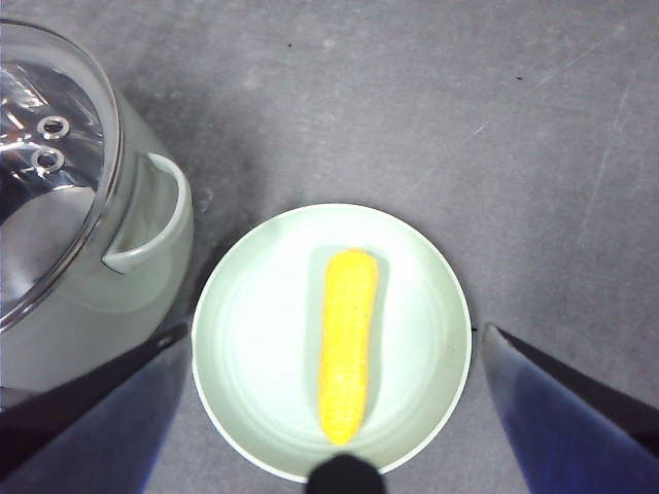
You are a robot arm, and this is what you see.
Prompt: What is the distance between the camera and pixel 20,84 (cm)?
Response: About 33.2cm.

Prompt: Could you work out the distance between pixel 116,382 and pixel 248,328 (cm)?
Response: About 27.1cm.

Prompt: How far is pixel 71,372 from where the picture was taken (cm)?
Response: 29.2cm.

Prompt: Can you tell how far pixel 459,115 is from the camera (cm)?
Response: 42.8cm, roughly.

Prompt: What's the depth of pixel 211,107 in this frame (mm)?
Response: It's 453mm away.

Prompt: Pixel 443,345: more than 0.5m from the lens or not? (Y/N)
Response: N

